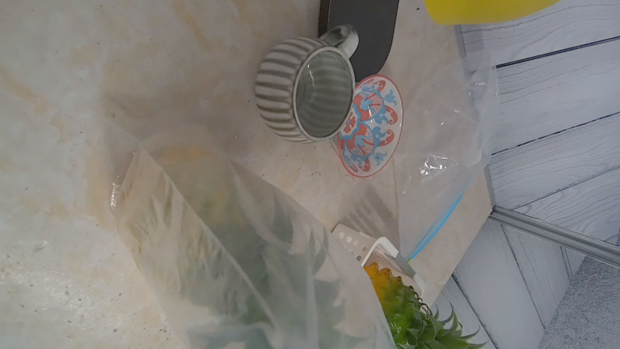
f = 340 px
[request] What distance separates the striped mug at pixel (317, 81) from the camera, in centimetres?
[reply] The striped mug at pixel (317, 81) sits about 36 cm away.
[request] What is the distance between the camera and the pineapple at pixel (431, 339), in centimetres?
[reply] It's 45 cm away.
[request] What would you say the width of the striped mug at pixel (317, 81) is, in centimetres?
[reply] Something like 11 cm.
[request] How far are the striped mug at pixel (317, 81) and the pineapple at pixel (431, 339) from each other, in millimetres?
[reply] 344 mm
